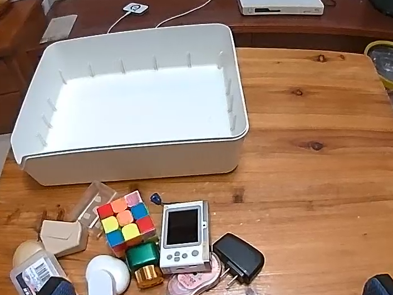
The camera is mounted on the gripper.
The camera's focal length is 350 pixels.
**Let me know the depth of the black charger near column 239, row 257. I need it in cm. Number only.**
37.4

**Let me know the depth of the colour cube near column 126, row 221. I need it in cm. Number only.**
36.5

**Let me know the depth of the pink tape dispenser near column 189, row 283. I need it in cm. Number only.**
36.4

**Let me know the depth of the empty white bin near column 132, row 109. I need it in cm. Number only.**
52.0

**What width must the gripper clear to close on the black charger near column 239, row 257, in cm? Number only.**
4.2

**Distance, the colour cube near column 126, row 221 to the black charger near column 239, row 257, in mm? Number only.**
131

